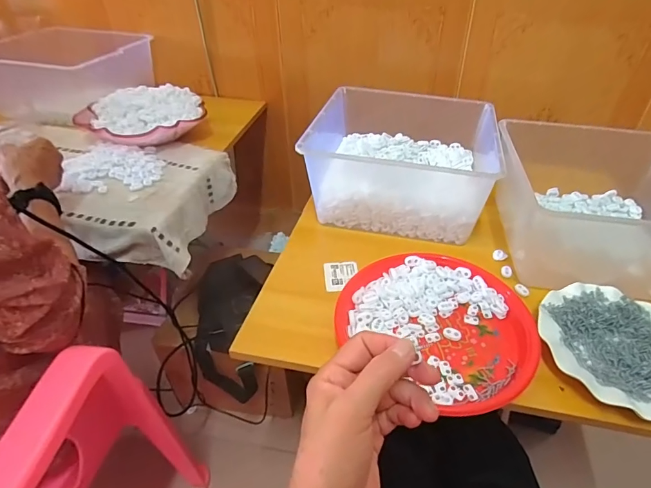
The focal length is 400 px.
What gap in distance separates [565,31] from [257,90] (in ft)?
2.40

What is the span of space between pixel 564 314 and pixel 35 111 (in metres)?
1.05

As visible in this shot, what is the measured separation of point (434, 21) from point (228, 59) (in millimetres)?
495

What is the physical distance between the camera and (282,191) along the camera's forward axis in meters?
1.23

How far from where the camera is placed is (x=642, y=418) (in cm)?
37.6

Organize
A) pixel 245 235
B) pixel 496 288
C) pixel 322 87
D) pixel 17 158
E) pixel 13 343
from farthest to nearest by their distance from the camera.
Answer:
pixel 245 235 > pixel 322 87 > pixel 17 158 > pixel 496 288 > pixel 13 343

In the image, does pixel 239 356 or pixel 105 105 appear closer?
pixel 239 356

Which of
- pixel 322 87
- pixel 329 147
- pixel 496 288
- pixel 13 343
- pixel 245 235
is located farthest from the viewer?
pixel 245 235

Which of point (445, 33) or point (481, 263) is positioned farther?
point (445, 33)

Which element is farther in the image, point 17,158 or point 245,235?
point 245,235

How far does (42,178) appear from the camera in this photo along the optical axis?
0.60m

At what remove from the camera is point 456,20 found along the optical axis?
2.730ft

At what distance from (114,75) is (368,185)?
659 mm

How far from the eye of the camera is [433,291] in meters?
0.53

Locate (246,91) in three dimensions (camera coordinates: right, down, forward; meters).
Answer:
(-0.196, -0.389, 1.044)

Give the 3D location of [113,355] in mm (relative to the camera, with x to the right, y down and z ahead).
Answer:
(-248, 133, 503)

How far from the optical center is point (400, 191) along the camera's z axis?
597 mm

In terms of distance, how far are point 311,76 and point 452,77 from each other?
0.36 meters

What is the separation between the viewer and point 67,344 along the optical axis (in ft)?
1.63

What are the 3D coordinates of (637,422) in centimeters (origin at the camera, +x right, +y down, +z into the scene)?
(32.1, 18.3, 38.1)

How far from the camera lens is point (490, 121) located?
0.68 metres

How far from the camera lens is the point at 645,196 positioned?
67.8 cm

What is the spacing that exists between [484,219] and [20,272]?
628mm
